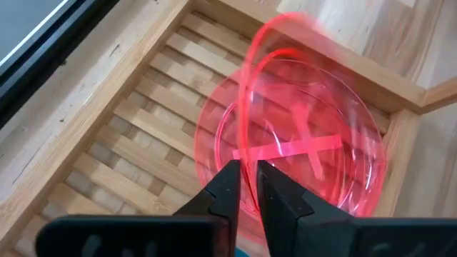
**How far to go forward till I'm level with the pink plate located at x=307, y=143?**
8.0 centimetres

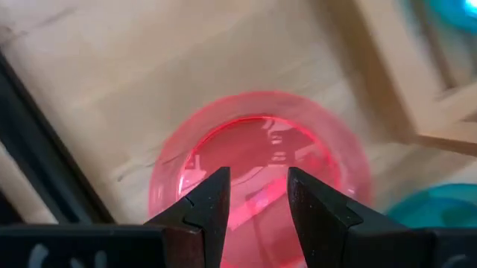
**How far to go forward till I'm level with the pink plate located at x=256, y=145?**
7.0 centimetres

